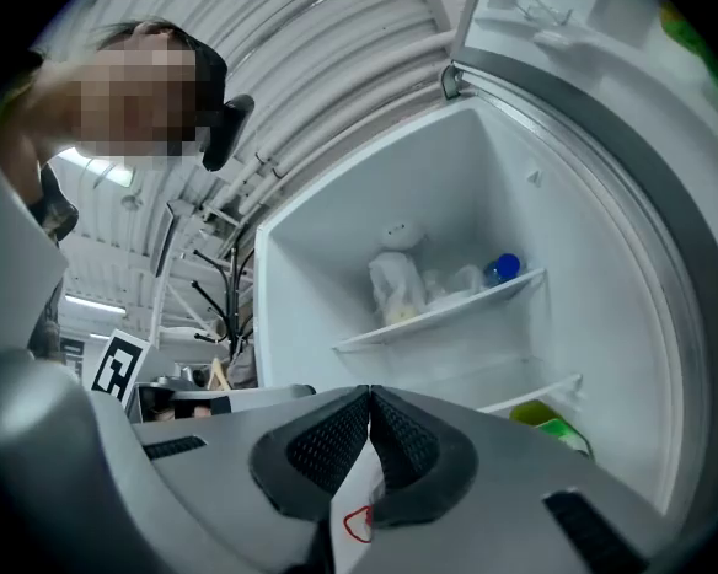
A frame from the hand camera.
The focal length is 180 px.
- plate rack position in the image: Not found.
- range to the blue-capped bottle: 10.7 in.
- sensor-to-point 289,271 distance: 14.2 in.
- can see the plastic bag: Yes.
